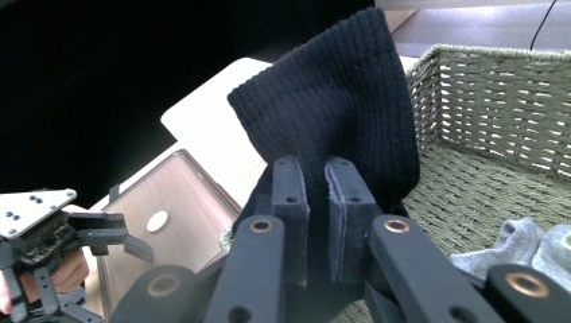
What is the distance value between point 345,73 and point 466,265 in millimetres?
187

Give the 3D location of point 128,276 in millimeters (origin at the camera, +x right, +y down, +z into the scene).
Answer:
(-208, 155, 387)

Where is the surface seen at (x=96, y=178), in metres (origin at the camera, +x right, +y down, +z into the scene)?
(-0.825, 0.079, 1.271)

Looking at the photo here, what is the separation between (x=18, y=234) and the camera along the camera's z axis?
0.249 meters

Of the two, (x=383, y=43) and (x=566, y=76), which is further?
(x=566, y=76)

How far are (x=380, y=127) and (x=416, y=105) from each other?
20.6 centimetres

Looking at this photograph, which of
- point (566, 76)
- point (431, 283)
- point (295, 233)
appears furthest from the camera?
point (566, 76)

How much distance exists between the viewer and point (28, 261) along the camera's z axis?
0.909 feet

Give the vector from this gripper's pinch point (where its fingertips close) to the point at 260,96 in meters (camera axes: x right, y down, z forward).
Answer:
(-0.018, -0.031, -0.001)

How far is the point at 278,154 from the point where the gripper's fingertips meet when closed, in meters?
0.015

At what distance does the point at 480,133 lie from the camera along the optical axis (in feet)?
0.955

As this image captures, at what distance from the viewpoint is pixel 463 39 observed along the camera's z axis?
1.528 metres

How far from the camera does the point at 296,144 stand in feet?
0.355

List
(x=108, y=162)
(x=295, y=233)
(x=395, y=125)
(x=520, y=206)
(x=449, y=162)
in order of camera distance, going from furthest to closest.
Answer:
1. (x=108, y=162)
2. (x=449, y=162)
3. (x=520, y=206)
4. (x=395, y=125)
5. (x=295, y=233)

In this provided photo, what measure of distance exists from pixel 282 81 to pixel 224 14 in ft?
4.443

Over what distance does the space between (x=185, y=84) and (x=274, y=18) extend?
1.774 ft

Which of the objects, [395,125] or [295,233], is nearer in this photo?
[295,233]

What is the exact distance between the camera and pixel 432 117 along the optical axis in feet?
1.028

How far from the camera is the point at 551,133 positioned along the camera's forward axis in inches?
9.42

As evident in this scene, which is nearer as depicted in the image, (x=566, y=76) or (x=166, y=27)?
(x=566, y=76)

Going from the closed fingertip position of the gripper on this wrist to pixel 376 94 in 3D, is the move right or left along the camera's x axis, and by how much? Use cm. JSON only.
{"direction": "right", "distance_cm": 2.3}

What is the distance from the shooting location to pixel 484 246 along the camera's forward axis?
24.2 cm

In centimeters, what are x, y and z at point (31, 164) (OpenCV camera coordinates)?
(-97.8, 1.7, 112.0)

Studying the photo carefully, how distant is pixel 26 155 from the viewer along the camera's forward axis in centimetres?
109.9

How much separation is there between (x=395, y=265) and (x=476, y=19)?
2.017 meters

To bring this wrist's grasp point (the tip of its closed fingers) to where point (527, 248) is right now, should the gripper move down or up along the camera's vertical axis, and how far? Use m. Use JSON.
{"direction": "down", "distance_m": 0.052}

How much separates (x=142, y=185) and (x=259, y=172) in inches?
12.47
